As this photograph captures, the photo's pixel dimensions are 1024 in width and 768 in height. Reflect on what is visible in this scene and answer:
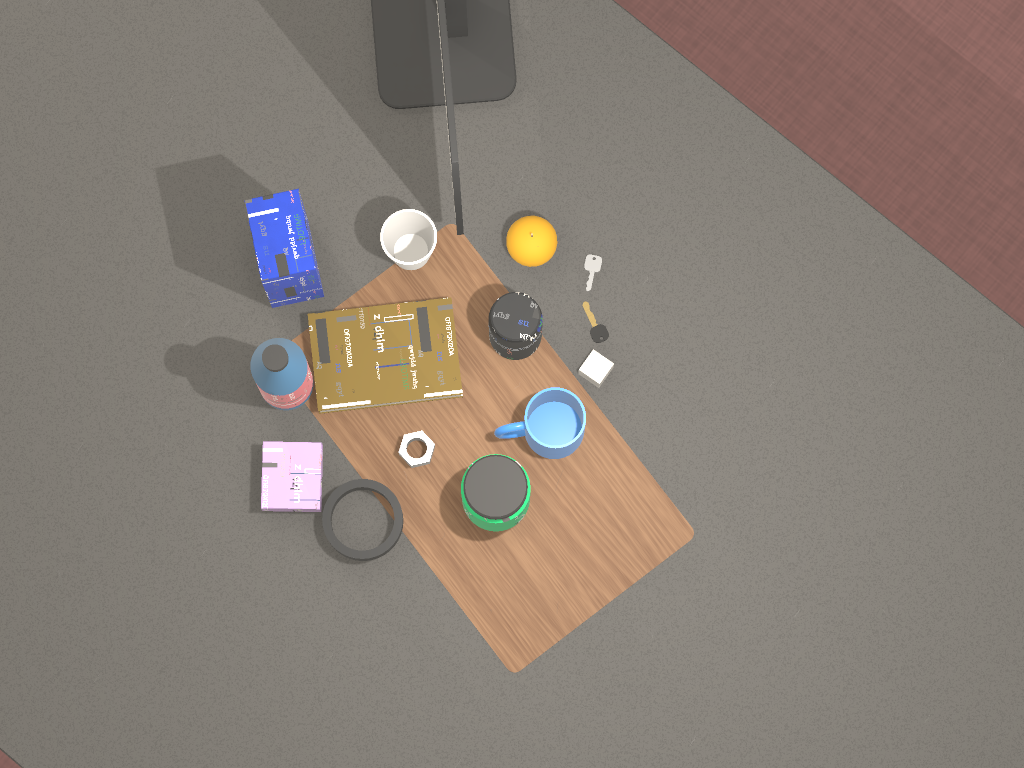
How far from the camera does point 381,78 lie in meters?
3.75

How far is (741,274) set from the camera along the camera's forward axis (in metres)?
3.72

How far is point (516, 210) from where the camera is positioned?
146.84 inches

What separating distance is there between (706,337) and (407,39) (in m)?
0.52

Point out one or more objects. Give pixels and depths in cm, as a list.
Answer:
- box (292, 476): 364.7 cm
- nut (414, 437): 366.2 cm

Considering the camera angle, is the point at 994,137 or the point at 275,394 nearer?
the point at 275,394

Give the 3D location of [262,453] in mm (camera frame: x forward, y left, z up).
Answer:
(3652, 298, -83)

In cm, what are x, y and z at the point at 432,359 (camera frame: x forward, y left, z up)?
(367.6, 9.5, 2.9)

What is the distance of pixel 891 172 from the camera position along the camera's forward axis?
461.8 cm

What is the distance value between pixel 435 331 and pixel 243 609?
1.325 ft

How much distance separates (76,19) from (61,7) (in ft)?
0.08

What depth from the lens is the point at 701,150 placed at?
12.277ft

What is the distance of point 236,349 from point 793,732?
2.658 ft

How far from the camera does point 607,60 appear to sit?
3761 millimetres

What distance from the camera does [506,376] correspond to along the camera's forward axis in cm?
369.5

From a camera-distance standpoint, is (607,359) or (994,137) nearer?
(607,359)

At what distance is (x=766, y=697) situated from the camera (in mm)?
3632
